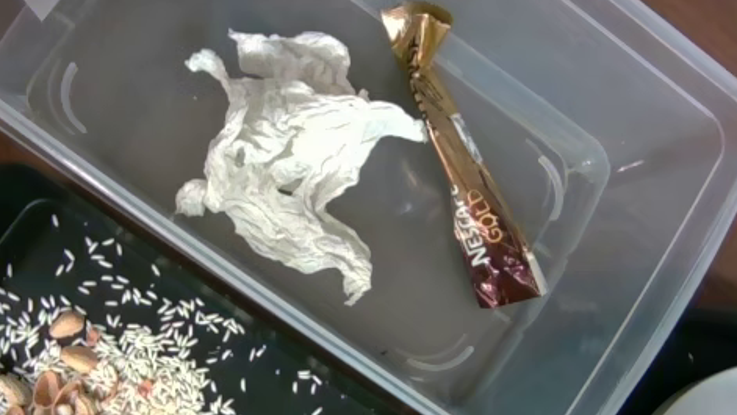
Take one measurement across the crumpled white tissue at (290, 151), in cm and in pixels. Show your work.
Physical size ≈ 11.5 cm
Edges: (244, 238), (346, 47)
Apparent size = √((346 − 244)² + (238 − 47)²) = 217 px
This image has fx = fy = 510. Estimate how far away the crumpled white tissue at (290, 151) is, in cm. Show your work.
Distance from the camera = focal length × physical size / apparent size = 510 × 11.5 / 217 = 27.0 cm
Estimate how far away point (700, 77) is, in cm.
20.8
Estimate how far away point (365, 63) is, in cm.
29.5
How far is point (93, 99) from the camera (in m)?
0.277
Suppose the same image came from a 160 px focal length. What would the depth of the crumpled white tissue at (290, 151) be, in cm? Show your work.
Distance from the camera = focal length × physical size / apparent size = 160 × 11.5 / 217 = 8.5 cm
